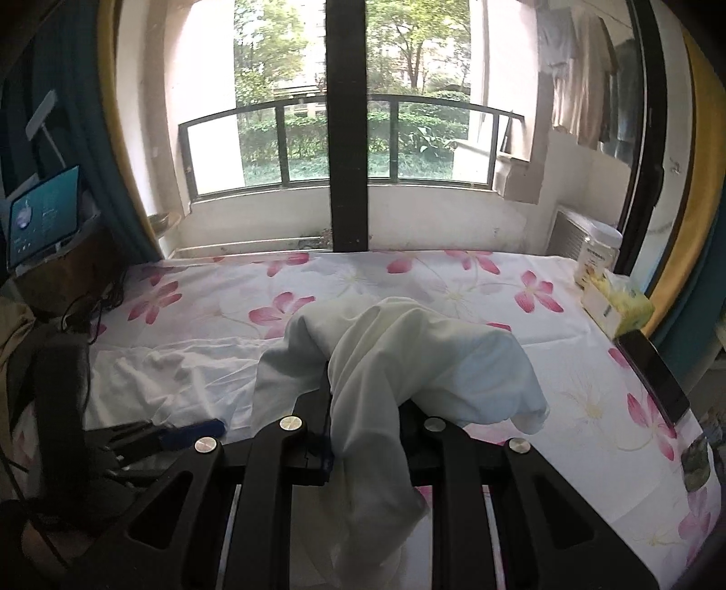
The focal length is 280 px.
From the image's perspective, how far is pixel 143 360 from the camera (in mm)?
274

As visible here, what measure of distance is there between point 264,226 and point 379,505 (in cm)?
198.1

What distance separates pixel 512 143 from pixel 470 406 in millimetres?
2248

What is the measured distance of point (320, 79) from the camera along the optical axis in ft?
4.453

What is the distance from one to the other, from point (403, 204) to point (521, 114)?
1.166m

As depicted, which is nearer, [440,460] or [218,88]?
[440,460]

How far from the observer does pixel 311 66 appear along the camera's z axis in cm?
129.6

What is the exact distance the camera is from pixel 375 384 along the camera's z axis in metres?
0.077

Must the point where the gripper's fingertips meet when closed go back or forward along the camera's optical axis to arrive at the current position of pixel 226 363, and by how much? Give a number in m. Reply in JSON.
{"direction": "forward", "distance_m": 0.154}

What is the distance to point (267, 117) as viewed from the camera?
4.836ft

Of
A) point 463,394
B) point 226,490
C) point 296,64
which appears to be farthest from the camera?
point 296,64

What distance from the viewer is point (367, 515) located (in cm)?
6.3

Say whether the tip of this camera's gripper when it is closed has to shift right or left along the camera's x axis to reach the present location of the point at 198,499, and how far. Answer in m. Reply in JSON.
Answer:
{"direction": "left", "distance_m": 0.039}

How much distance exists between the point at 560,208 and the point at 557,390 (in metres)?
2.079

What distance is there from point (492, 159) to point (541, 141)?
1.346 feet

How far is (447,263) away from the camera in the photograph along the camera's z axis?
43.7 centimetres

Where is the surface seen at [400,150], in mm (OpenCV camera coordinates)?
(263, -1005, 1662)

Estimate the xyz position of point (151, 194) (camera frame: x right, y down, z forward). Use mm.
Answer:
(-1424, -728, 1402)

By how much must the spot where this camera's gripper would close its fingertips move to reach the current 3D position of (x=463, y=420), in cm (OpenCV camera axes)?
(3.4, 0.4, -4.5)

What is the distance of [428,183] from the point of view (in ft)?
5.777

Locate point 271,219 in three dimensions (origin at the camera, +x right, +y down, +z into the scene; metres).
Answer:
(-0.615, -0.560, 1.805)

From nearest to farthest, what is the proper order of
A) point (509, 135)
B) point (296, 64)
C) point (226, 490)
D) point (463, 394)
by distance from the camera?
point (226, 490) < point (463, 394) < point (296, 64) < point (509, 135)

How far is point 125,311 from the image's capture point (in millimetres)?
350

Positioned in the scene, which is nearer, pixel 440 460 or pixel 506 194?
pixel 440 460

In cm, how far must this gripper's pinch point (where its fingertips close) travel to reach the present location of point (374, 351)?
4.9

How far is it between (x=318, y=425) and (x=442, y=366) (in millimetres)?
43

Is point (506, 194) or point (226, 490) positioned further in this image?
point (506, 194)
